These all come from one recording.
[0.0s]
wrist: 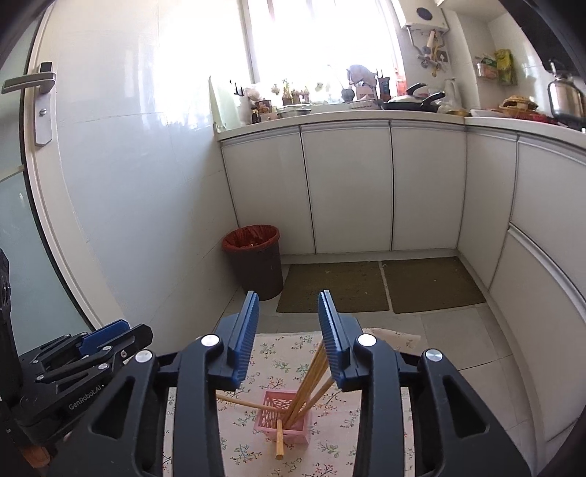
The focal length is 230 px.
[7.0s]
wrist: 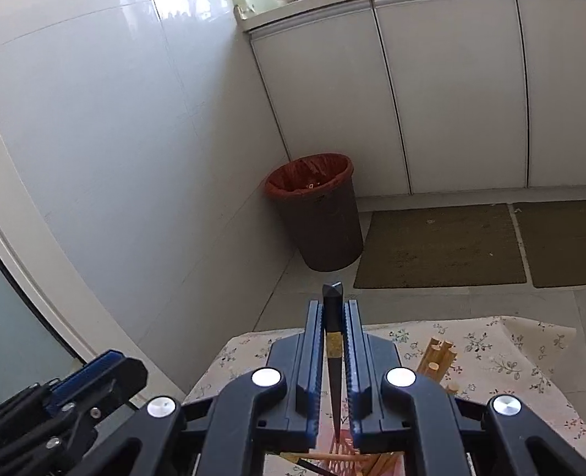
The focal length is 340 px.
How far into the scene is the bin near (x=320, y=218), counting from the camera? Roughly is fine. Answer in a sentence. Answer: The bin near (x=320, y=218) is at a depth of 937 mm.
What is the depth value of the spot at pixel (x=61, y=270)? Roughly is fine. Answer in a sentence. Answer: The image puts the spot at pixel (x=61, y=270) at a depth of 367 mm.
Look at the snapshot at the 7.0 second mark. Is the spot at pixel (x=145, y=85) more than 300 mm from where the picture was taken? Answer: Yes
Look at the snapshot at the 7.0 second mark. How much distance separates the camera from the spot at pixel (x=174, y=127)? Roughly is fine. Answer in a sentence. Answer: The spot at pixel (x=174, y=127) has a depth from the camera of 708 mm.
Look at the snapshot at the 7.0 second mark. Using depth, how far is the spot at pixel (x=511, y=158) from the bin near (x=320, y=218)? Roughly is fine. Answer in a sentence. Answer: In the real scene, the spot at pixel (x=511, y=158) and the bin near (x=320, y=218) are separated by 627 mm, point to point.
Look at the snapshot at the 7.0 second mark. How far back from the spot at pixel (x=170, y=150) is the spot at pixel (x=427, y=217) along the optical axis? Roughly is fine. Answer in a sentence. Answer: Depth-wise, the spot at pixel (x=427, y=217) exceeds the spot at pixel (x=170, y=150) by 404 mm.
